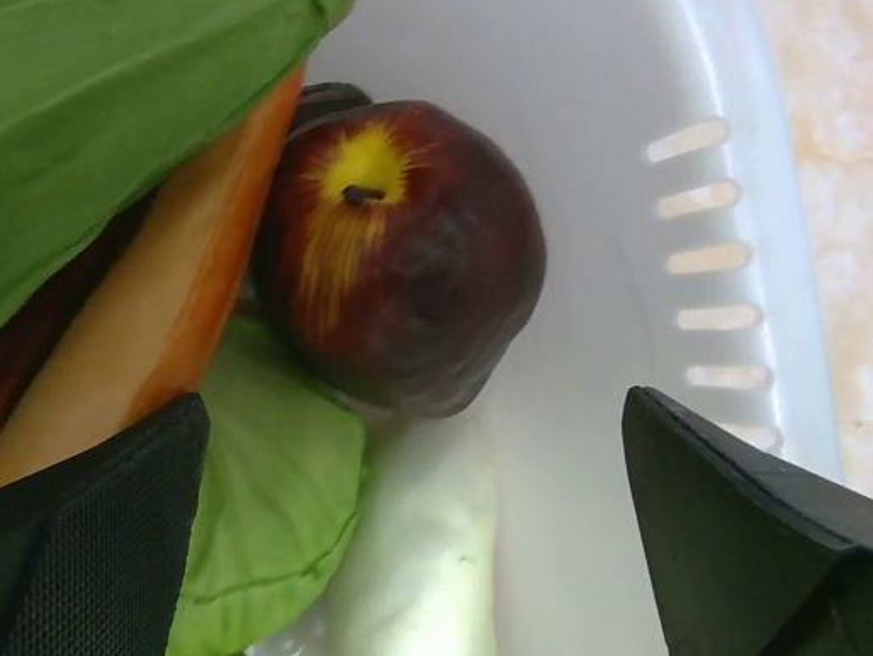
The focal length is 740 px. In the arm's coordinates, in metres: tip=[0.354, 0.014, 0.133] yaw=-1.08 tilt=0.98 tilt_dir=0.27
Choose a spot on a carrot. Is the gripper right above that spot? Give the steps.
Carrot: pixel (129, 357)
Going straight down, the gripper lands at: (381, 400)
Error right in the image: about -0.055 m
Error up in the image: about 0.009 m
Image right, in the arm's axes = (cos(yaw), sin(yaw)) = (cos(-1.08), sin(-1.08)) = (0.471, -0.882)
Image up, in the arm's axes = (-sin(yaw), cos(yaw)) = (0.882, 0.471)
Move = error right * image right + error up * image up = -0.055 * (0.471, -0.882) + 0.009 * (0.882, 0.471) = (-0.018, 0.053) m
New position = tip + move = (0.354, 0.014) + (-0.018, 0.053) = (0.336, 0.067) m
Length of the move = sqrt((-0.018)^2 + 0.053^2) = 0.056 m
Lined up (within 0.02 m)? 0.056 >= 0.02, so no
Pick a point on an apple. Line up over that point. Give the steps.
Apple: pixel (399, 250)
Going straight down, the gripper lands at: (381, 400)
Error right in the image: about -0.001 m
Error up in the image: about 0.034 m
Image right, in the arm's axes = (cos(yaw), sin(yaw)) = (cos(-1.08), sin(-1.08)) = (0.471, -0.882)
Image up, in the arm's axes = (-sin(yaw), cos(yaw)) = (0.882, 0.471)
Move = error right * image right + error up * image up = -0.001 * (0.471, -0.882) + 0.034 * (0.882, 0.471) = (0.030, 0.017) m
New position = tip + move = (0.354, 0.014) + (0.030, 0.017) = (0.384, 0.031) m
Length of the move = sqrt(0.030^2 + 0.017^2) = 0.034 m
Lined up to begin with (within 0.02 m)? 0.034 >= 0.02, so no
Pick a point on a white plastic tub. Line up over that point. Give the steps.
White plastic tub: pixel (554, 14)
Going straight down, the gripper lands at: (381, 400)
Error right in the image: about 0.024 m
Error up in the image: about 0.078 m
Image right, in the arm's axes = (cos(yaw), sin(yaw)) = (cos(-1.08), sin(-1.08)) = (0.471, -0.882)
Image up, in the arm's axes = (-sin(yaw), cos(yaw)) = (0.882, 0.471)
Move = error right * image right + error up * image up = 0.024 * (0.471, -0.882) + 0.078 * (0.882, 0.471) = (0.080, 0.016) m
New position = tip + move = (0.354, 0.014) + (0.080, 0.016) = (0.434, 0.030) m
Length of the move = sqrt(0.080^2 + 0.016^2) = 0.082 m
Lined up to begin with (within 0.02 m)? 0.082 >= 0.02, so no
